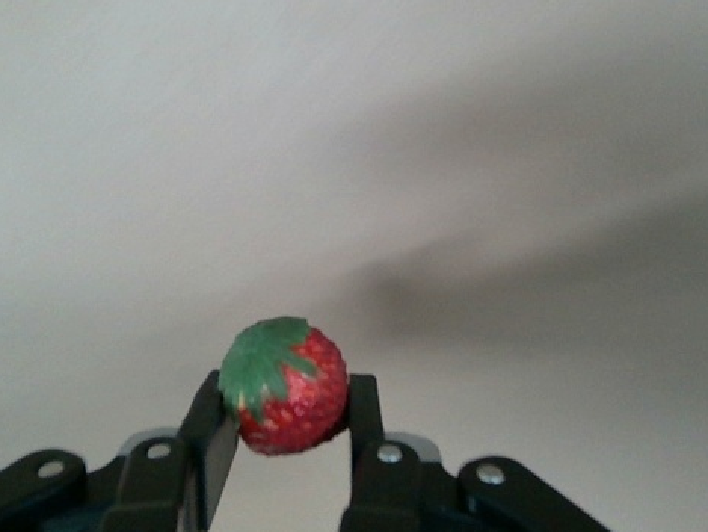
Q1. Need depth of the red strawberry at x=286, y=386 from the camera.
A1. About 134 millimeters.

Q2. Determine the physical width of the red strawberry at x=286, y=386.
A2. Best guess: 29 millimeters.

